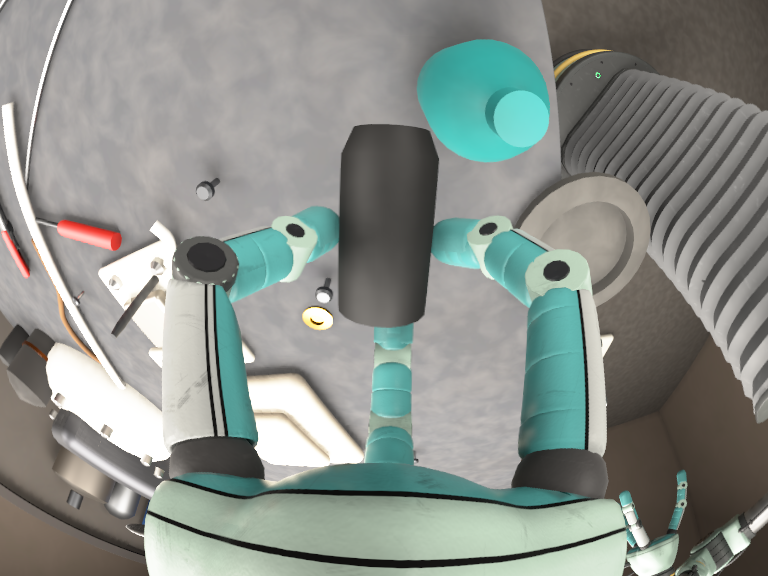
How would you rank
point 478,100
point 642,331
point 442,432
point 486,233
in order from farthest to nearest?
point 642,331 → point 442,432 → point 478,100 → point 486,233

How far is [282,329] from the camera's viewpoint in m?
0.480

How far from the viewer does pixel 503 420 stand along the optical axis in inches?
25.54

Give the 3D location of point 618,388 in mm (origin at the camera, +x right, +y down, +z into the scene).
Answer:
(1875, 804, 2016)

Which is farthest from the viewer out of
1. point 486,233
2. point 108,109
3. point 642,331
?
point 642,331

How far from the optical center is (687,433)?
1824 millimetres

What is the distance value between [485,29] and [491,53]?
0.139 meters

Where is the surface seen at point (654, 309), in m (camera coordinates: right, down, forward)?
(1.641, 0.130, 1.471)

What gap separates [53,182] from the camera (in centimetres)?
30.6

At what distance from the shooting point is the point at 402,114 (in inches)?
10.95

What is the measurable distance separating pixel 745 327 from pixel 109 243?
35.52 inches

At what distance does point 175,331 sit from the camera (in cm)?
5.7

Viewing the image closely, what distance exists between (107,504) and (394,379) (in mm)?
2696

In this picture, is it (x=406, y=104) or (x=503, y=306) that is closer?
(x=406, y=104)

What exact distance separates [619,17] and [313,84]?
4.021 feet

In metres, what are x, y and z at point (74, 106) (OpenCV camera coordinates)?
(-0.418, -0.245, 0.238)

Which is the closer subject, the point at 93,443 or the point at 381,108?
the point at 381,108

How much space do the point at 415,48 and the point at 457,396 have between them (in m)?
0.558

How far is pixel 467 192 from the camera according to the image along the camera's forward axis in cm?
32.7

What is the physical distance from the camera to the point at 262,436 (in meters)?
0.582

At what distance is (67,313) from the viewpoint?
0.514m

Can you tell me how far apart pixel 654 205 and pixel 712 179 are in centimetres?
13.4

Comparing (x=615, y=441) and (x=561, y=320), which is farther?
(x=615, y=441)
